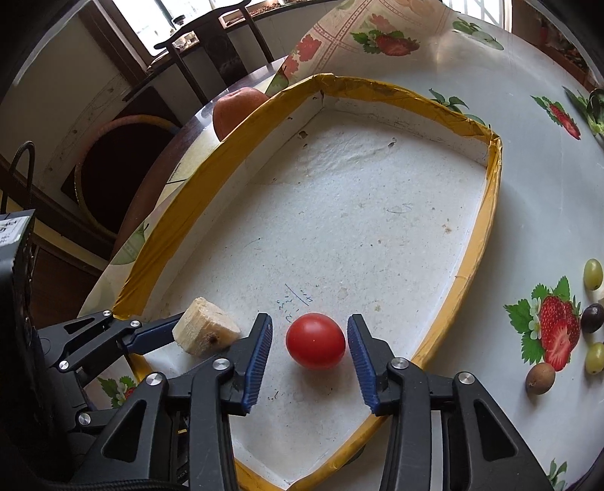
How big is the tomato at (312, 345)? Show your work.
Physical span ≈ 2.9 cm
Edges: (296, 362), (336, 322)
Apparent span = sqrt((336 - 296)^2 + (362 - 322)^2) = 57 px
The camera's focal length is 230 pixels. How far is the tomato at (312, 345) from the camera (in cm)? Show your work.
Distance = focal length * physical span / apparent span = 230 * 2.9 / 57 = 11.7 cm
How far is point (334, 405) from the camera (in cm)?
11.7
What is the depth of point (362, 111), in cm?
19.2
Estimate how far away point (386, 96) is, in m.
0.163
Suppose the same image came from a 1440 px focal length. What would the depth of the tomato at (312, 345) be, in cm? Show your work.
Distance = focal length * physical span / apparent span = 1440 * 2.9 / 57 = 73.3 cm
